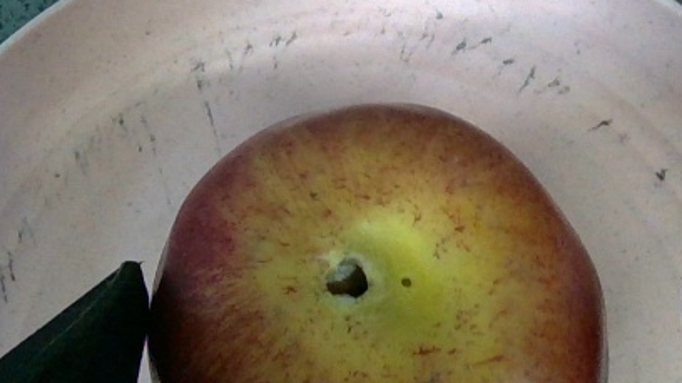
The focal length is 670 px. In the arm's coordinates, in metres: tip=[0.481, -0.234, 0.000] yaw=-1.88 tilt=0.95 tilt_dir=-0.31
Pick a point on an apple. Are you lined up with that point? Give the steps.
Apple: pixel (376, 331)
Spot straight below the gripper: (406, 290)
Offset right in the picture ≈ -0.005 m
Offset up in the picture ≈ -0.009 m
Picture right, in the arm's axes = (cos(yaw), sin(yaw)) = (cos(-1.88), sin(-1.88)) = (-0.304, -0.953)
Picture up, in the arm's axes = (-sin(yaw), cos(yaw)) = (0.953, -0.304)
Move = offset right × picture right + offset up × picture up = -0.005 × (-0.304, -0.953) + (-0.009) × (0.953, -0.304) = (-0.007, 0.008) m
New position = tip + move = (0.481, -0.234) + (-0.007, 0.008) = (0.474, -0.226) m
Distance to move = √((-0.007)² + 0.008²) = 0.011 m
Lined up (within 0.02 m)? 0.011 < 0.02, so yes
